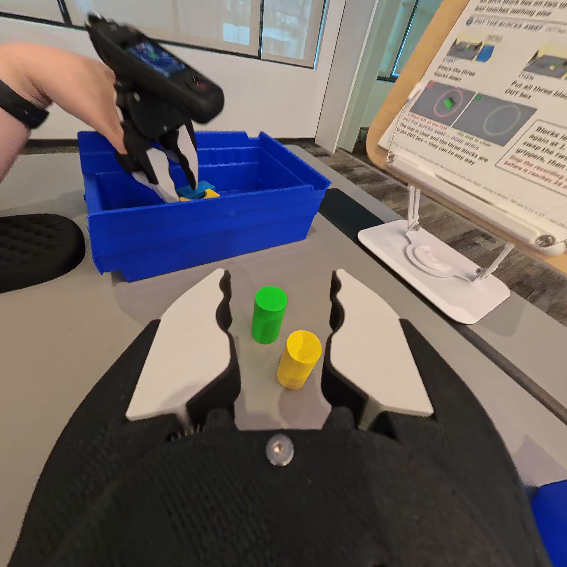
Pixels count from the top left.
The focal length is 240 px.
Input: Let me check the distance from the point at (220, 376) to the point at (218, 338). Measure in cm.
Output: 1.6 cm
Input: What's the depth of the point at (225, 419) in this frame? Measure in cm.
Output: 5.9 cm
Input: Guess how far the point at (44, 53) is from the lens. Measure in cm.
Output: 23.0 cm
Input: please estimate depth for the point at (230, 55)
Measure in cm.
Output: 224.8 cm
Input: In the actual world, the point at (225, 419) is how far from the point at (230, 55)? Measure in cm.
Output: 313.5 cm
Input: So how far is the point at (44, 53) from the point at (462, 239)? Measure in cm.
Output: 254.4 cm
